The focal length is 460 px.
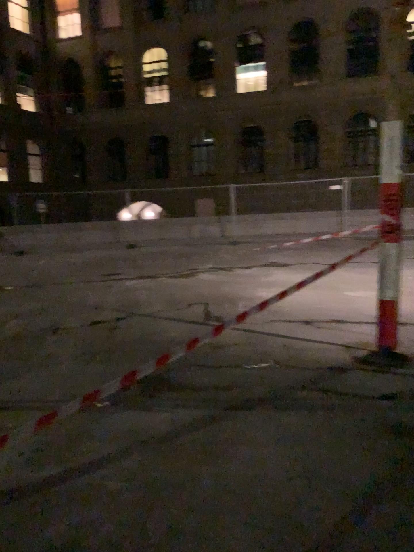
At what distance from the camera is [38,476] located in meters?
2.54

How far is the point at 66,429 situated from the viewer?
3.09m

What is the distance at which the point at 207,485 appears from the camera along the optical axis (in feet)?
7.74

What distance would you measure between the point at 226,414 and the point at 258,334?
72.5 inches

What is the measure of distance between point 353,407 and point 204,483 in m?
1.23

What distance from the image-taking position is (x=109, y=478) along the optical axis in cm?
248

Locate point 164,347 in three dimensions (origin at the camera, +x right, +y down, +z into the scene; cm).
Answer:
(-43, 79, 469)

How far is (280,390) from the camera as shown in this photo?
3453 mm

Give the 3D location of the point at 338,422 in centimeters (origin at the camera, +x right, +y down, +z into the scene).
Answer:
(83, 96, 289)

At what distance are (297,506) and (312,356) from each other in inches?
82.5

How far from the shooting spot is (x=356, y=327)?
4.89 metres

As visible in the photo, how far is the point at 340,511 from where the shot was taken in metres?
2.09

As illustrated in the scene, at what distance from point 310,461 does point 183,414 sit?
3.29 ft

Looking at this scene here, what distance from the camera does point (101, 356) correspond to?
455cm

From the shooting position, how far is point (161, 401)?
343 centimetres

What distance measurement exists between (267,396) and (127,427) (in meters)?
1.02

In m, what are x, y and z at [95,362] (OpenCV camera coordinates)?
(-1.06, 0.88, 4.36)
